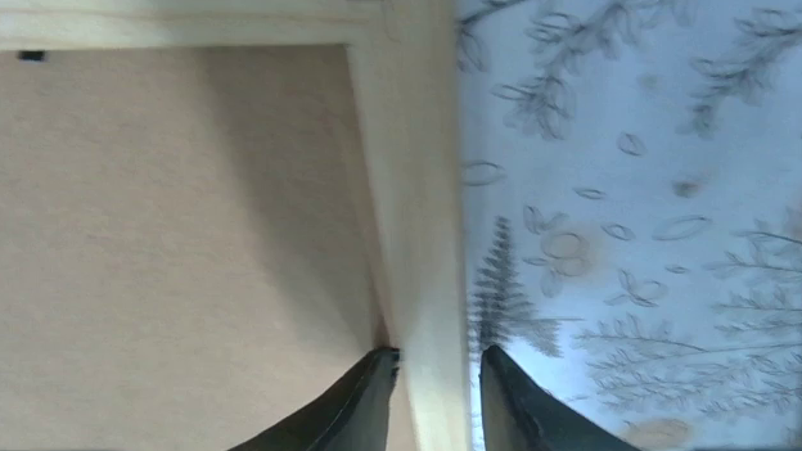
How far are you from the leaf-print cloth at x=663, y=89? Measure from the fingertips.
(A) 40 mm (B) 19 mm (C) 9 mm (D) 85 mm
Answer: D
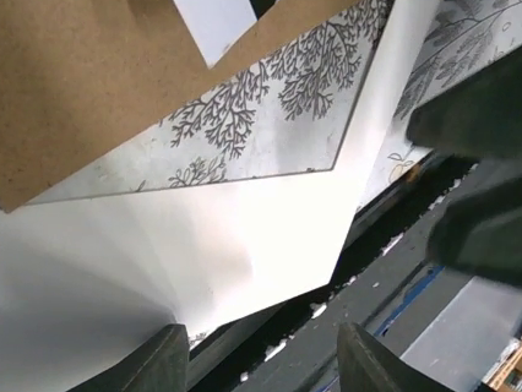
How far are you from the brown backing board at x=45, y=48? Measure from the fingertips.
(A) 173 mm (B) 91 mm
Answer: B
